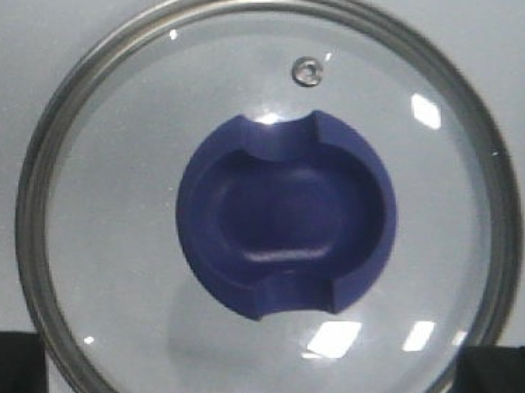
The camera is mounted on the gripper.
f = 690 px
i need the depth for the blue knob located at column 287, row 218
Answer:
Roughly 202 mm
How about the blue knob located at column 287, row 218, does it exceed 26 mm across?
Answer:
Yes
